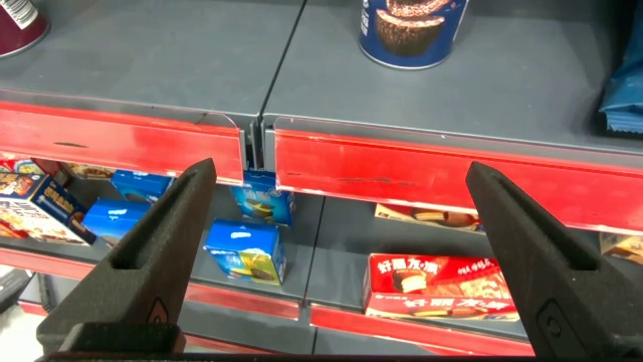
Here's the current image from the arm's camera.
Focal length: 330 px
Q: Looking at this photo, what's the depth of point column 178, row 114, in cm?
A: About 21.2 centimetres.
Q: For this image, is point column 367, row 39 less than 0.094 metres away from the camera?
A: No.
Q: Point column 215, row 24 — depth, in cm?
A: About 24.8 centimetres.
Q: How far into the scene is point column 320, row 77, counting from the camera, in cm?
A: About 21.6 centimetres.
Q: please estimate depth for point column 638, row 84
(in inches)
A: About 6.6 inches.
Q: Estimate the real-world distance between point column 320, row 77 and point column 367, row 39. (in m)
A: About 0.042 metres.
